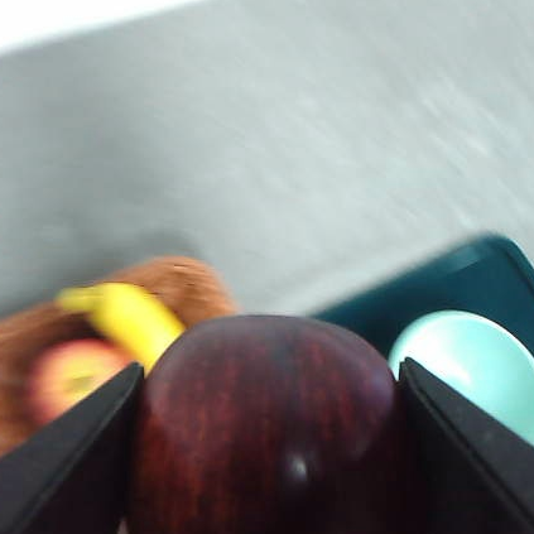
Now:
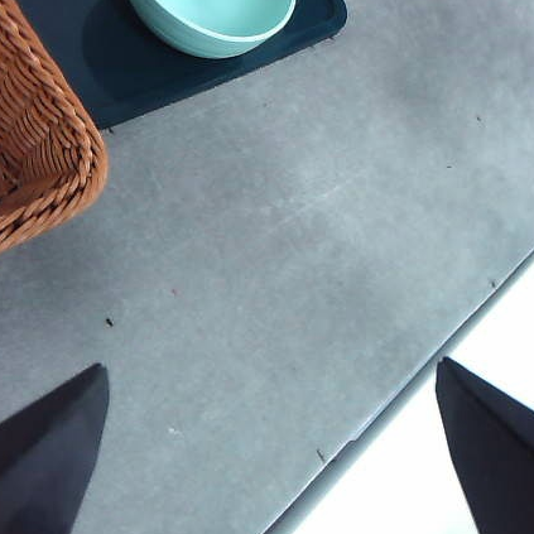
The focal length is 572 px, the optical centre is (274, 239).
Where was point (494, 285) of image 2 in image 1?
out of view
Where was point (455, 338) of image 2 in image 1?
out of view
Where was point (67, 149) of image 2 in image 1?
out of view
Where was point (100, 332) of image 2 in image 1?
out of view
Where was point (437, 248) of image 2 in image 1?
out of view
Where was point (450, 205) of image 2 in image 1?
out of view
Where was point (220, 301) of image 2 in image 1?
out of view
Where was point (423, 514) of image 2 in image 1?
out of view
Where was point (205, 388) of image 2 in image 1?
out of view
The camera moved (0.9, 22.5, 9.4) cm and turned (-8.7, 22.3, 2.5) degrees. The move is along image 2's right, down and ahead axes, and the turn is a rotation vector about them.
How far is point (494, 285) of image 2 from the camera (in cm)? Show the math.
In image 1: out of view, so can't triangulate
Depth by eye ≈ 48.6 cm
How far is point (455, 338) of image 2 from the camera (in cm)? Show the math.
In image 1: out of view, so can't triangulate
Depth by eye ≈ 45.2 cm
